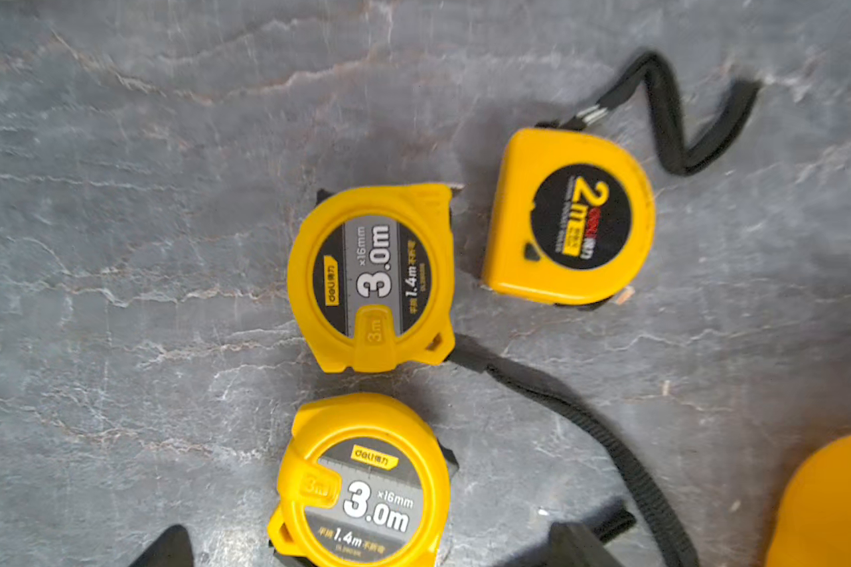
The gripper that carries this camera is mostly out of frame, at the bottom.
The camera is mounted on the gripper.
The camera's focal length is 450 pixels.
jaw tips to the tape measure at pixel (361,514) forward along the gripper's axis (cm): 4
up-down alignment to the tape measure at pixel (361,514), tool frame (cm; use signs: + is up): -4
